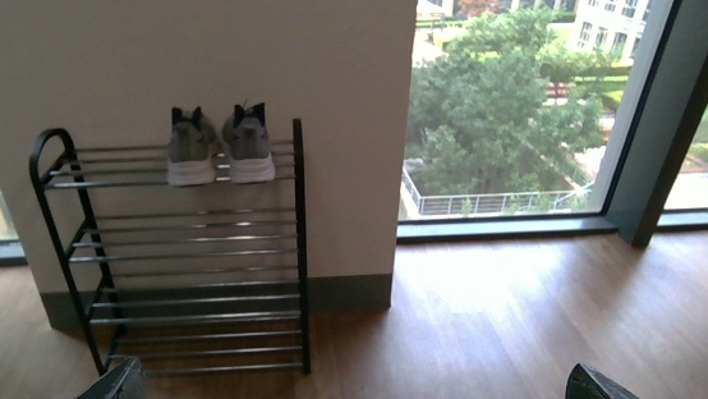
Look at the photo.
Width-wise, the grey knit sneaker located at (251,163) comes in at 3 in.
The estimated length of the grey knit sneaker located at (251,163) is 5 in.
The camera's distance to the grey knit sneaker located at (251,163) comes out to 37 in.
